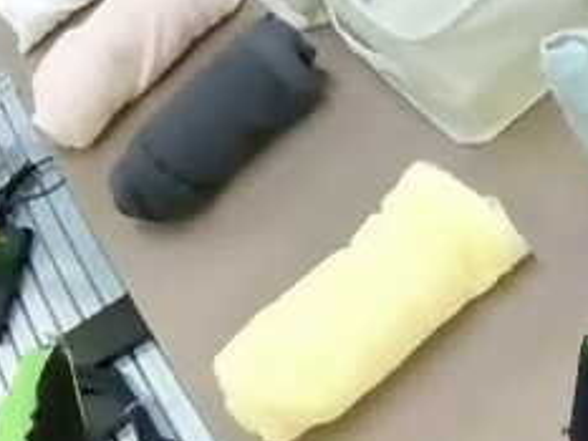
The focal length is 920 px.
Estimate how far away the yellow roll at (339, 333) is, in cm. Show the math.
Real size ≈ 22.0 cm
Opposite edges: (243, 427), (481, 198)
Size in pixels = √((481 − 243)² + (427 − 198)²) = 330 px
Distance = focal length × real size / size in pixels = 920 × 22.0 / 330 = 61.3 cm
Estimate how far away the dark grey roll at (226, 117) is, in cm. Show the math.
Real size ≈ 21.2 cm
Opposite edges: (122, 213), (306, 44)
Size in pixels = √((306 − 122)² + (213 − 44)²) = 250 px
Distance = focal length × real size / size in pixels = 920 × 21.2 / 250 = 78.0 cm
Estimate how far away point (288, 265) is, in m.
0.71
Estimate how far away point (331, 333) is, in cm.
57.9
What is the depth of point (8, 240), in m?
1.05
